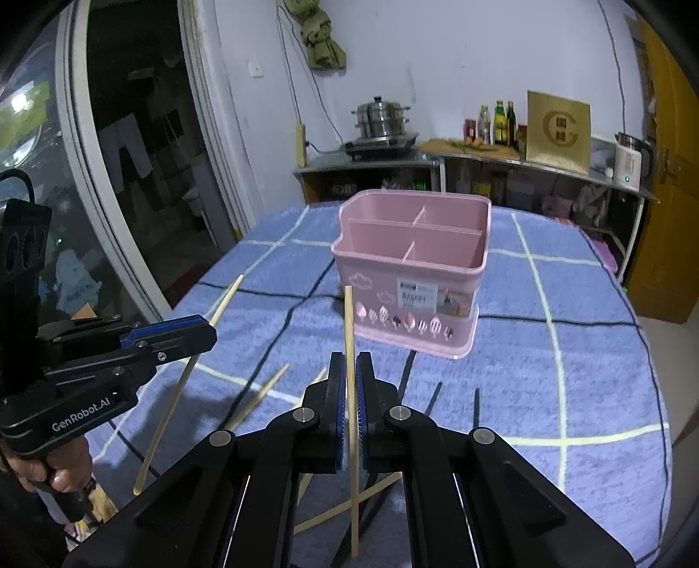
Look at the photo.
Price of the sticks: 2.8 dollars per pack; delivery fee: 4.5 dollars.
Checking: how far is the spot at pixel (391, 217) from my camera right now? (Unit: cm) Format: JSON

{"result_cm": 30.0}

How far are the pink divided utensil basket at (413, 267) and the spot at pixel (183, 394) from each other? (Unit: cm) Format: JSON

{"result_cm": 30.6}

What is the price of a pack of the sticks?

A pack of the sticks costs 2.8 dollars.

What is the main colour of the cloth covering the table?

Blue

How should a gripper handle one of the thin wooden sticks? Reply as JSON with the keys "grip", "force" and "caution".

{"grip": "pinch it near the middle, across its narrow width", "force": "light but firm", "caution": "avoid bending it, as it could snap"}

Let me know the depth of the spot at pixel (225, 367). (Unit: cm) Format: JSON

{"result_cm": 30.3}

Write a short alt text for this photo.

Two black grippers hold thin wooden sticks over a cloth-covered table with a divided container on it, in a room with a cooking pot and bottles on a shelf behind.

